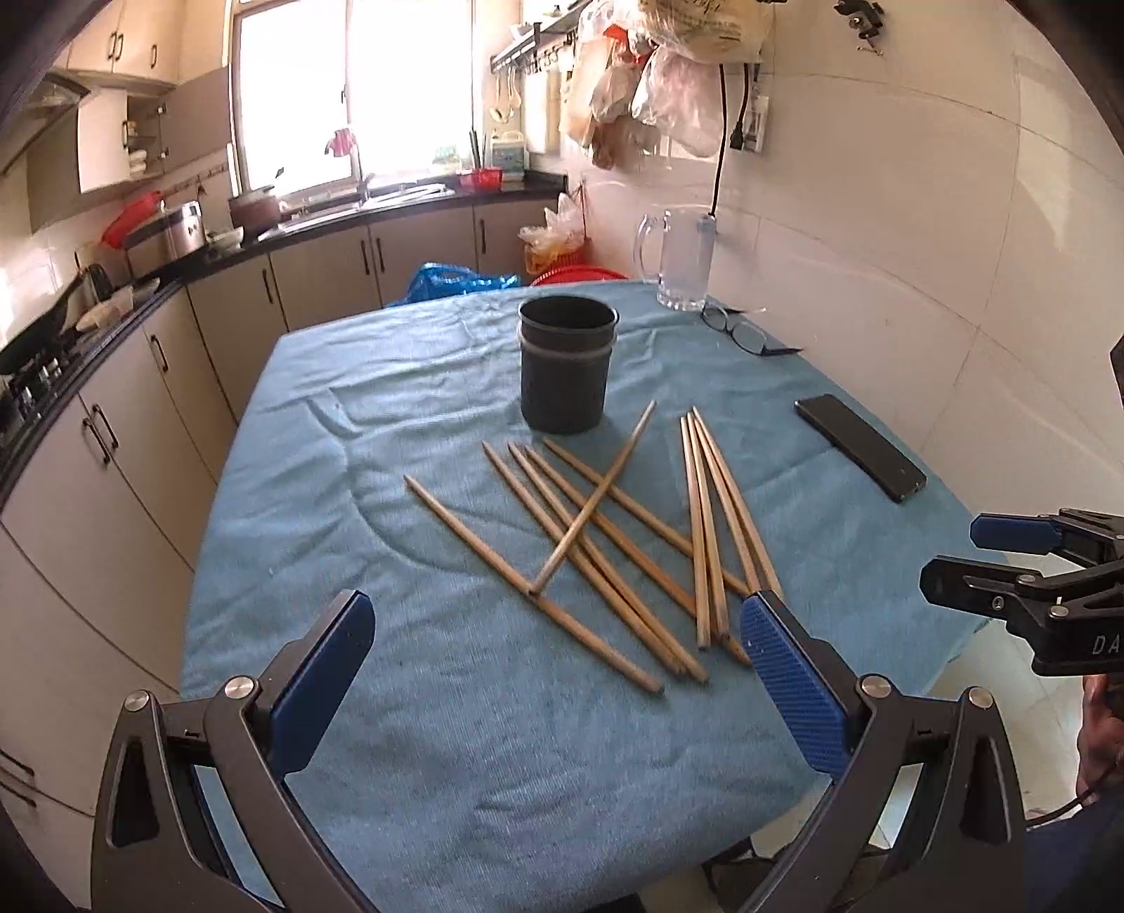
- Give me the longest visible dimension of the black cylindrical cup at pixel (x=566, y=362).
- approx. 126 millimetres
- narrower than 40 millimetres, the black cylindrical cup at pixel (x=566, y=362)? Write 1 for yes and 0 for no.
- 0
- Distance, the table at pixel (x=436, y=759) to the black cylindrical cup at pixel (x=566, y=362)?
- approx. 278 millimetres
- For my depth test, please say which of the table at pixel (x=436, y=759) and the black cylindrical cup at pixel (x=566, y=362) is the farther object.
- the black cylindrical cup
